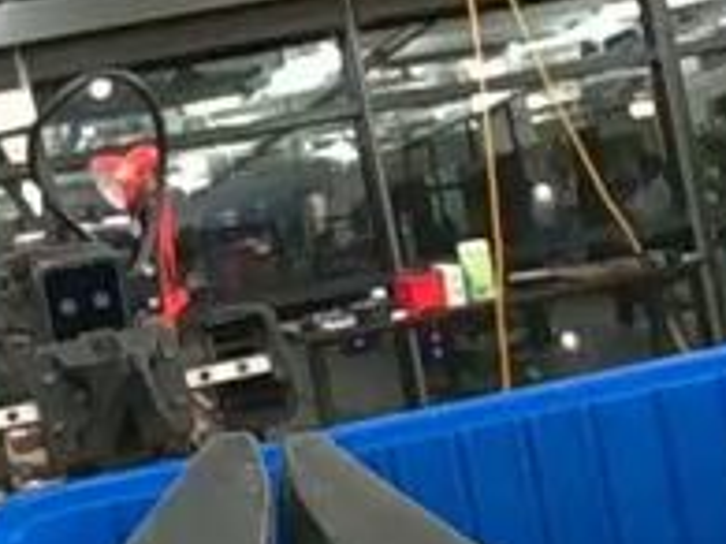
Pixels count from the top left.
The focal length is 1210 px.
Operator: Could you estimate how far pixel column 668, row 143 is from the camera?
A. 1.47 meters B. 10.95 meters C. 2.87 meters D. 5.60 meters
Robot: D.
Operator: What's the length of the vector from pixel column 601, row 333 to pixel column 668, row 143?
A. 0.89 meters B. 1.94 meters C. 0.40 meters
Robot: A.
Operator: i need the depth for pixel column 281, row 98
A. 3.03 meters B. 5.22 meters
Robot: B.
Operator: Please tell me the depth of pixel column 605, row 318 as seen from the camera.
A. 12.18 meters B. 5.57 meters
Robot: B.
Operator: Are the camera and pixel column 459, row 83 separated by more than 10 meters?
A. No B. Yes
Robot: A.
